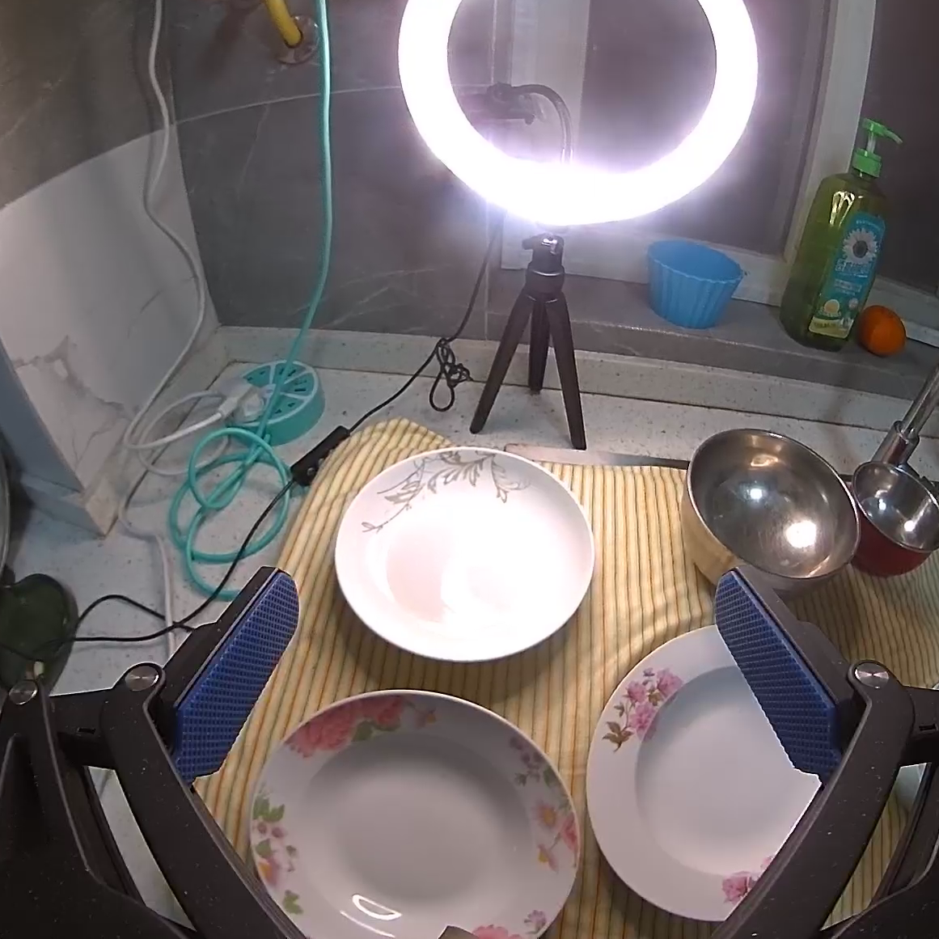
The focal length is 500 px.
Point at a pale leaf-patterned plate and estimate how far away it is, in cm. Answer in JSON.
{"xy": [461, 553], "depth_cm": 36.3}
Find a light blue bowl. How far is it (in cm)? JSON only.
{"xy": [695, 280], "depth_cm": 47.3}
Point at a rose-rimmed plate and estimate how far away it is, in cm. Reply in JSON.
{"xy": [407, 813], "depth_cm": 21.9}
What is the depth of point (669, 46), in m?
0.409
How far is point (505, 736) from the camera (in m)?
0.238
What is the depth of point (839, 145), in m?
0.438
